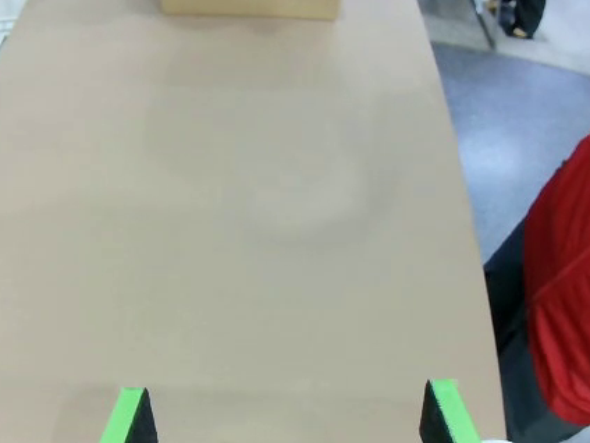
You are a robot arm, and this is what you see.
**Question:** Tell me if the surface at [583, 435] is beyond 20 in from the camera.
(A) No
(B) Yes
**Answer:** (B)

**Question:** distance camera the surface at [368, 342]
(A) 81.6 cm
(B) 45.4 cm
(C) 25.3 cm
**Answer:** (B)

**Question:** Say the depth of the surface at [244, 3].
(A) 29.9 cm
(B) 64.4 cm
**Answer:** (B)

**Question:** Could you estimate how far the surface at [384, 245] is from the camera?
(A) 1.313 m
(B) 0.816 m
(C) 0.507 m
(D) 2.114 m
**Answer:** (C)

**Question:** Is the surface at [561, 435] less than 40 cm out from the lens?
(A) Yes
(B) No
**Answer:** (B)

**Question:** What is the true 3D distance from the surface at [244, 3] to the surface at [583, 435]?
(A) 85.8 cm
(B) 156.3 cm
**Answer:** (B)

